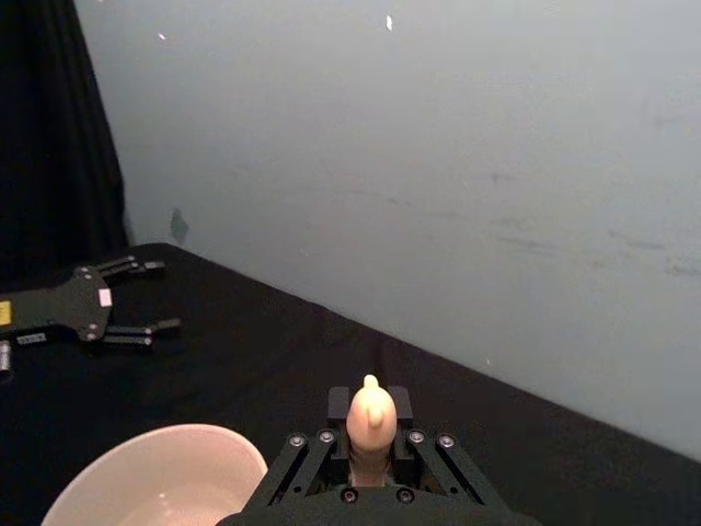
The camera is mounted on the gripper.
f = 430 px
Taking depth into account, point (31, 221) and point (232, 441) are 81 centimetres apart.
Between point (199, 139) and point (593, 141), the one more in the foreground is point (593, 141).
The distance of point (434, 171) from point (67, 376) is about 47 centimetres.
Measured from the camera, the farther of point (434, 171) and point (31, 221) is point (31, 221).
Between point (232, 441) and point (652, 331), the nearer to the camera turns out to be point (232, 441).
